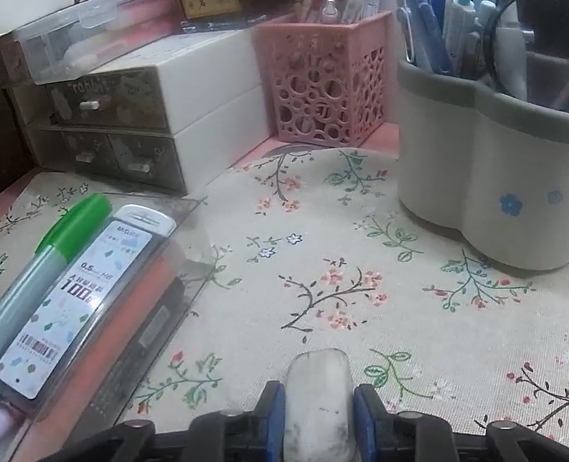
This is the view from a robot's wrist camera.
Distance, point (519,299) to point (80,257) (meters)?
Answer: ~0.206 m
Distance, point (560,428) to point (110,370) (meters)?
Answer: ~0.180 m
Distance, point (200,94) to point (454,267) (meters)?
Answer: ~0.191 m
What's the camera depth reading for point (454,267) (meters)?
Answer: Roughly 0.212 m from the viewpoint.
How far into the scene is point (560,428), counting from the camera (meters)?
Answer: Maybe 0.131 m.
